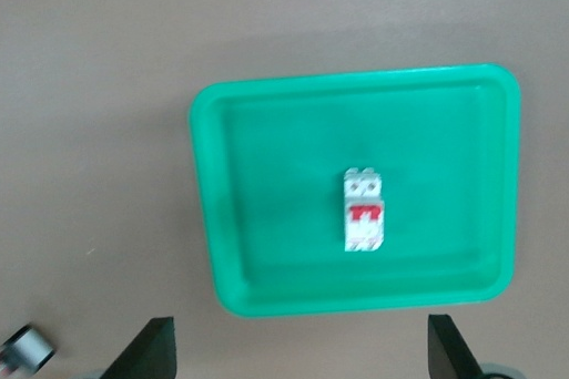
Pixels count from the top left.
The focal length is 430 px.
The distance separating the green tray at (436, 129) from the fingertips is 0.338 meters.
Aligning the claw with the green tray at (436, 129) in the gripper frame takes 0.128 meters right and 0.065 meters up.
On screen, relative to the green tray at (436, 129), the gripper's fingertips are lower.
